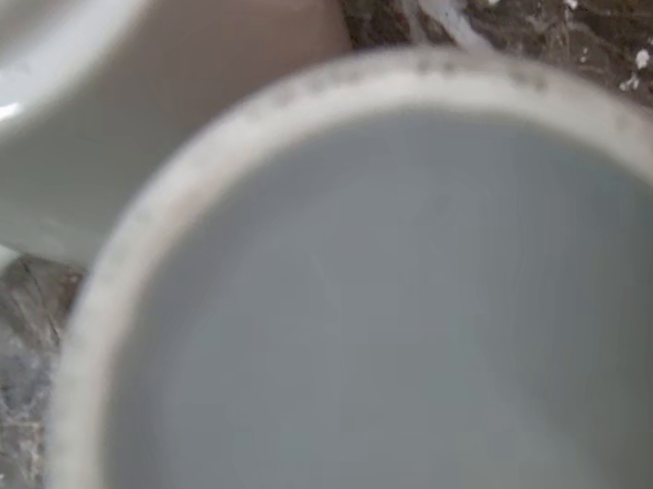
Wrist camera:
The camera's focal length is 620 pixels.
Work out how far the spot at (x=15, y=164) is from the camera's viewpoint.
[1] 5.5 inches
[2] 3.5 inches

2

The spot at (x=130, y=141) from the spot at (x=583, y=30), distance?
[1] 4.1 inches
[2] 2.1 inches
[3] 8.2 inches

1

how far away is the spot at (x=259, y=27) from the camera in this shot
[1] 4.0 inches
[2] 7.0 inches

1

